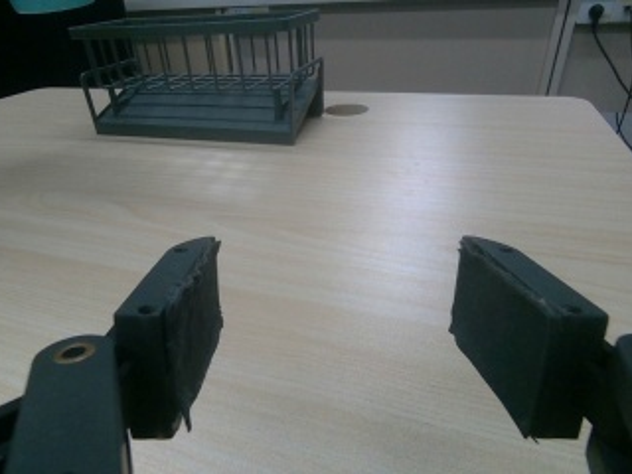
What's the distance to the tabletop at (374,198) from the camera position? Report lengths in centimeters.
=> 30.9 centimeters
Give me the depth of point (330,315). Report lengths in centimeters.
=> 21.0 centimeters
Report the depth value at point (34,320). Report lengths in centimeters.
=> 20.9 centimeters
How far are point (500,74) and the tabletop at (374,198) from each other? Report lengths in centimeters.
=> 167.2 centimeters
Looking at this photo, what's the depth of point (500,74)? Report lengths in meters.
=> 1.708 meters
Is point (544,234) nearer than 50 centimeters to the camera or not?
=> yes
